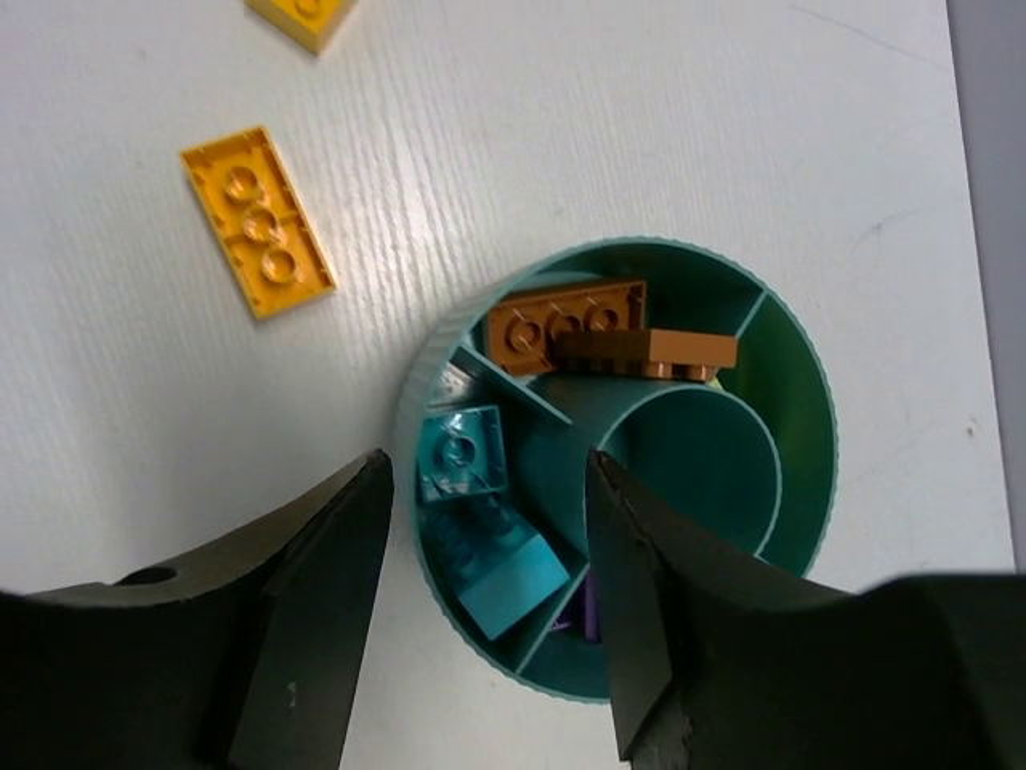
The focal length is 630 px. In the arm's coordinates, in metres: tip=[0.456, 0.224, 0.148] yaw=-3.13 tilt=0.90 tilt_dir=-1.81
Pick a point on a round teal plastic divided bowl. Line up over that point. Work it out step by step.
Round teal plastic divided bowl: at (492, 445)
Spot straight below the gripper: (428, 434)
Error right in the picture: about 0.023 m
Error up in the picture: about -0.004 m
Picture right, in the arm's axes = (cos(yaw), sin(yaw)) = (cos(-3.13), sin(-3.13)) = (-1.000, -0.012)
Picture up, in the arm's axes = (-sin(yaw), cos(yaw)) = (0.012, -1.000)
Move = error right * picture right + error up * picture up = 0.023 * (-1.000, -0.012) + (-0.004) * (0.012, -1.000) = (-0.023, 0.004) m
Goal = tip + move = (0.456, 0.224) + (-0.023, 0.004) = (0.433, 0.228) m
Length of the move = sqrt((-0.023)^2 + 0.004^2) = 0.023 m
Already lined up (within 0.02 m)? 0.023 >= 0.02, so no
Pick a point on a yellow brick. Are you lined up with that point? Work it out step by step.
Yellow brick: at (236, 175)
Spot straight below the gripper: (428, 434)
Error right in the picture: about -0.068 m
Error up in the picture: about 0.095 m
Picture right, in the arm's axes = (cos(yaw), sin(yaw)) = (cos(-3.13), sin(-3.13)) = (-1.000, -0.012)
Picture up, in the arm's axes = (-sin(yaw), cos(yaw)) = (0.012, -1.000)
Move = error right * picture right + error up * picture up = -0.068 * (-1.000, -0.012) + 0.095 * (0.012, -1.000) = (0.069, -0.094) m
Goal = tip + move = (0.456, 0.224) + (0.069, -0.094) = (0.525, 0.130) m
Length of the move = sqrt(0.069^2 + (-0.094)^2) = 0.117 m
Lined up (within 0.02 m)? 0.117 >= 0.02, so no
